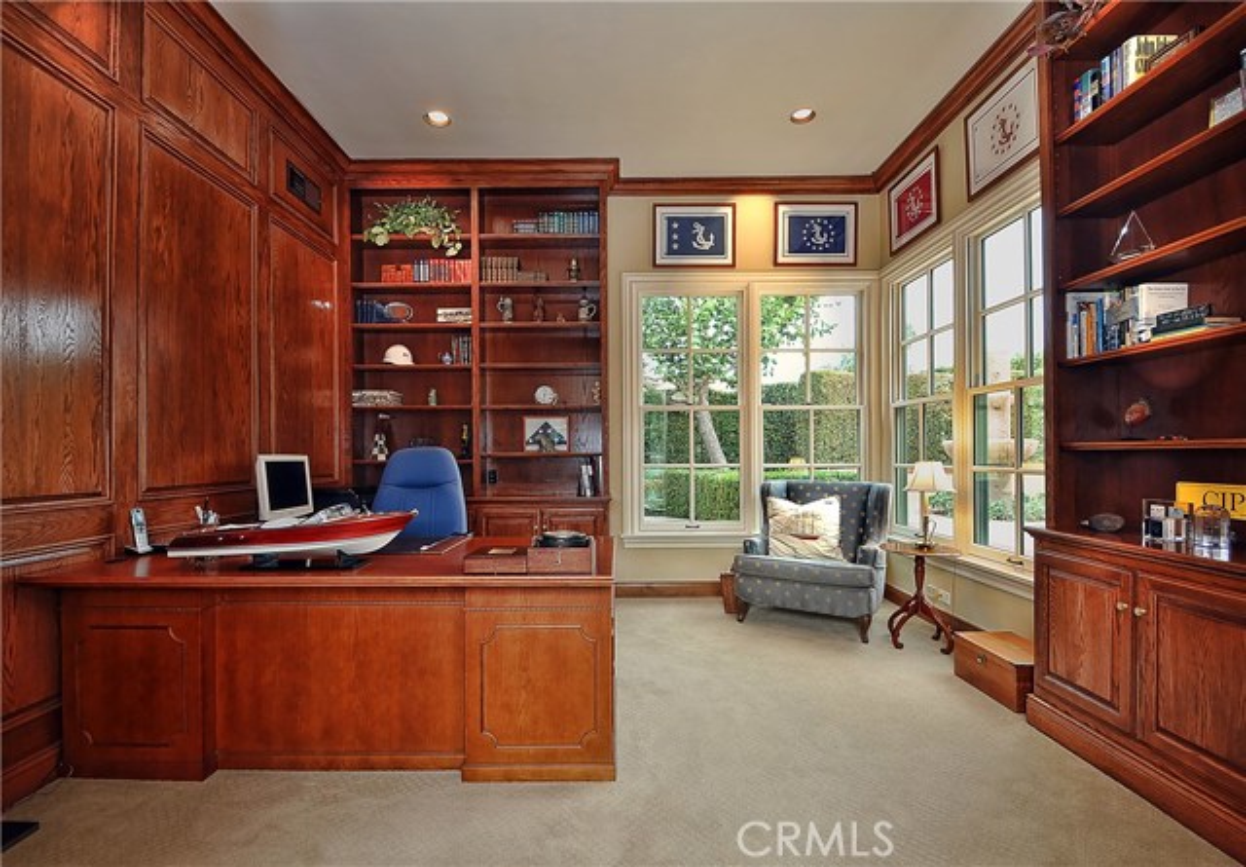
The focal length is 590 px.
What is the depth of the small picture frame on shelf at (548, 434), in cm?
464.8
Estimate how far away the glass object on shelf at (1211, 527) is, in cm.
191.8
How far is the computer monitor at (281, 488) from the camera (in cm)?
297.0
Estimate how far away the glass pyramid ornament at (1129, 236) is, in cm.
236.7
